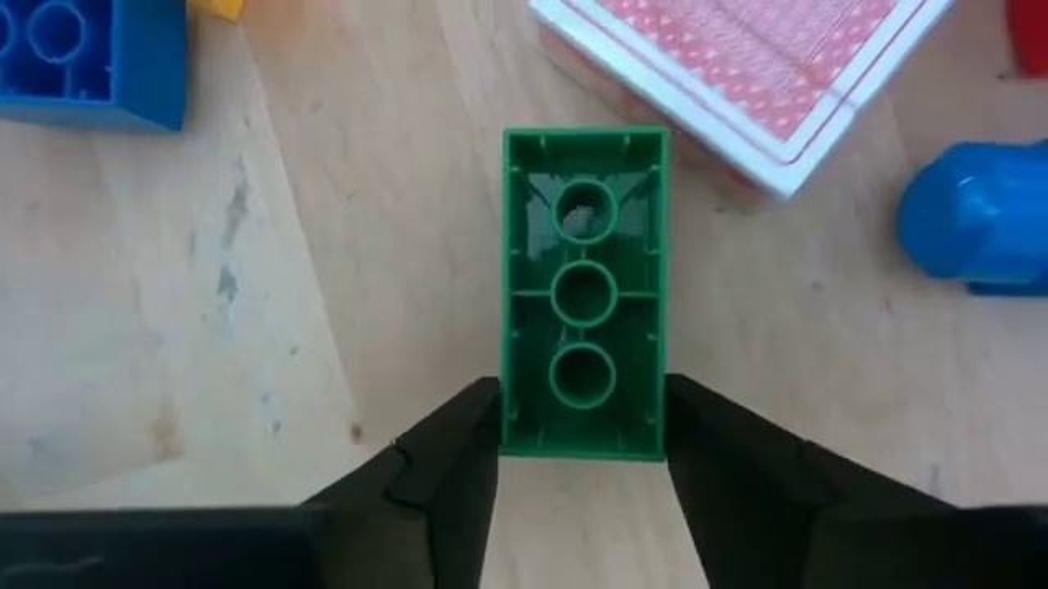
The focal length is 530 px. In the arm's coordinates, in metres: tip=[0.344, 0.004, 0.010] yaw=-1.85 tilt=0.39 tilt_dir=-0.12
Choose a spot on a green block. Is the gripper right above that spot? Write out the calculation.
Green block: at (583, 293)
Spot straight below the gripper: (577, 392)
Error right in the picture ≈ 0.001 m
Error up in the picture ≈ 0.020 m
Picture right, in the arm's axes = (cos(yaw), sin(yaw)) = (cos(-1.85), sin(-1.85)) = (-0.276, -0.961)
Picture up, in the arm's axes = (-sin(yaw), cos(yaw)) = (0.961, -0.276)
Move = error right · picture right + error up · picture up = 0.001 · (-0.276, -0.961) + 0.020 · (0.961, -0.276) = (0.019, -0.006) m
Target = tip + move = (0.344, 0.004) + (0.019, -0.006) = (0.363, -0.002) m
Length of the move = √(0.019² + (-0.006)²) = 0.01992 m
Lined up (within 0.02 m)? 0.01992 < 0.02, so yes
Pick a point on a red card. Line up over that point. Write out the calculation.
Red card: at (745, 74)
Spot straight below the gripper: (577, 392)
Error right in the picture ≈ 0.033 m
Error up in the picture ≈ 0.063 m
Picture right, in the arm's axes = (cos(yaw), sin(yaw)) = (cos(-1.85), sin(-1.85)) = (-0.276, -0.961)
Picture up, in the arm's axes = (-sin(yaw), cos(yaw)) = (0.961, -0.276)
Move = error right · picture right + error up · picture up = 0.033 · (-0.276, -0.961) + 0.063 · (0.961, -0.276) = (0.051, -0.049) m
Target = tip + move = (0.344, 0.004) + (0.051, -0.049) = (0.395, -0.045) m
Length of the move = √(0.051² + (-0.049)²) = 0.071 m
Lined up already (within 0.02 m)? 0.071 ≥ 0.02, so no
